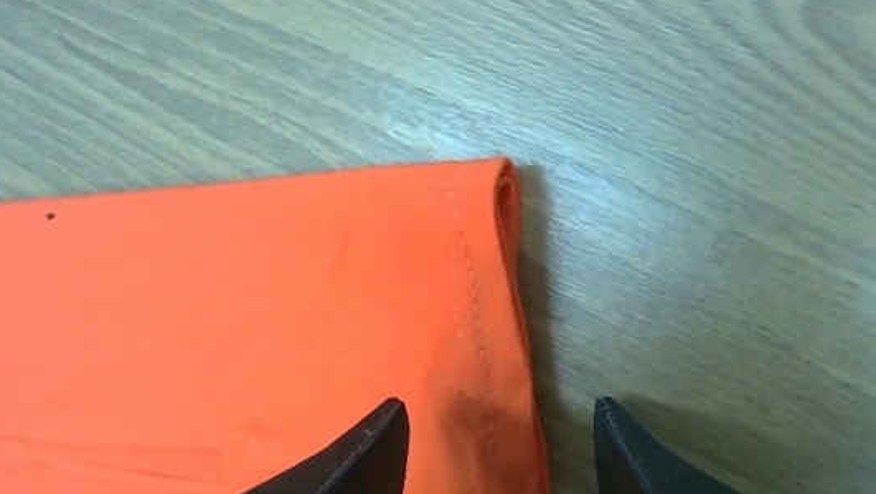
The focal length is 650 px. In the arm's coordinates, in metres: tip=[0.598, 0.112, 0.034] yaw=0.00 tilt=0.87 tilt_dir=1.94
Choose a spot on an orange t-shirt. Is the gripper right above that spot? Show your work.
Orange t-shirt: at (195, 336)
Where the gripper would land: (511, 406)
Error right in the picture: about -0.109 m
Error up in the picture: about 0.014 m
Picture right, in the arm's axes = (cos(yaw), sin(yaw)) = (cos(0.00), sin(0.00)) = (1.000, 0.000)
Picture up, in the arm's axes = (-sin(yaw), cos(yaw)) = (0.000, 1.000)
Move = error right * picture right + error up * picture up = -0.109 * (1.000, 0.000) + 0.014 * (0.000, 1.000) = (-0.109, 0.014) m
Target = tip + move = (0.598, 0.112) + (-0.109, 0.014) = (0.489, 0.126) m
Distance to move = sqrt((-0.109)^2 + 0.014^2) = 0.110 m
Lined up (within 0.02 m)? 0.110 >= 0.02, so no
